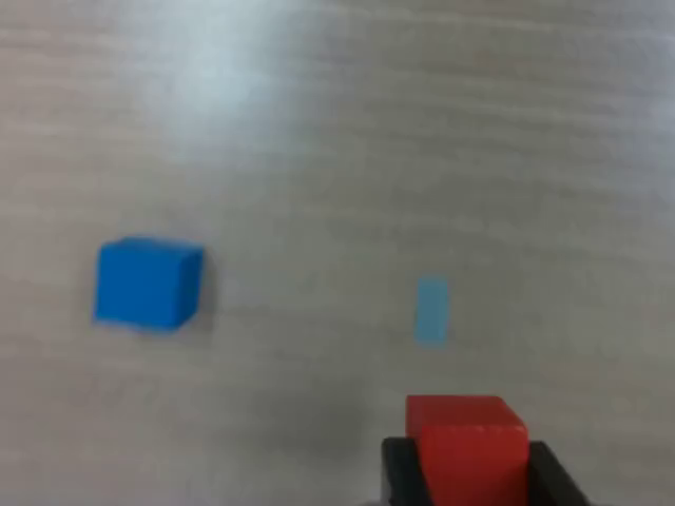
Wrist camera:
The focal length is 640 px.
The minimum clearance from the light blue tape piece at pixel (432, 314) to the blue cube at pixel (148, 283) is 7.3 cm.
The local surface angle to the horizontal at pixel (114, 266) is 1 deg.
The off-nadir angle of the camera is 10 deg.
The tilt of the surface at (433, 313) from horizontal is 1 deg.
